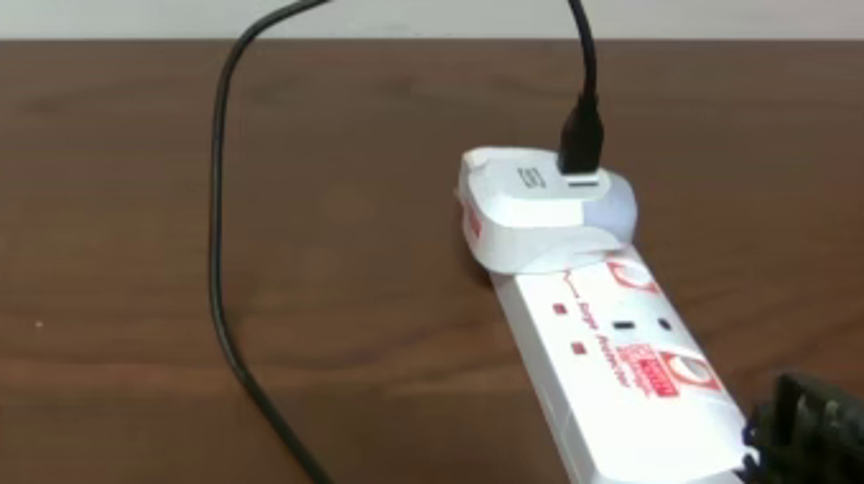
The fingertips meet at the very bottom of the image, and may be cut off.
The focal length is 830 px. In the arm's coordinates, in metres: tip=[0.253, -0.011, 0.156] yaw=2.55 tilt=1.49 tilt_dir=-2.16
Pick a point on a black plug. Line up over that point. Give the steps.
Black plug: at (579, 133)
Spot straight below the gripper: below the picture
Error right in the picture ≈ 0.108 m
Error up in the picture ≈ 0.243 m
Picture right, in the arm's axes = (cos(yaw), sin(yaw)) = (cos(2.55), sin(2.55)) = (-0.830, 0.558)
Picture up, in the arm's axes = (-sin(yaw), cos(yaw)) = (-0.558, -0.830)
Move = error right × picture right + error up × picture up = 0.108 × (-0.830, 0.558) + 0.243 × (-0.558, -0.830) = (-0.225, -0.141) m
New position = tip + move = (0.253, -0.011) + (-0.225, -0.141) = (0.028, -0.152) m
Distance to move = √((-0.225)² + (-0.141)²) = 0.266 m
Lined up before moving (within 0.02 m)? 0.266 ≥ 0.02, so no
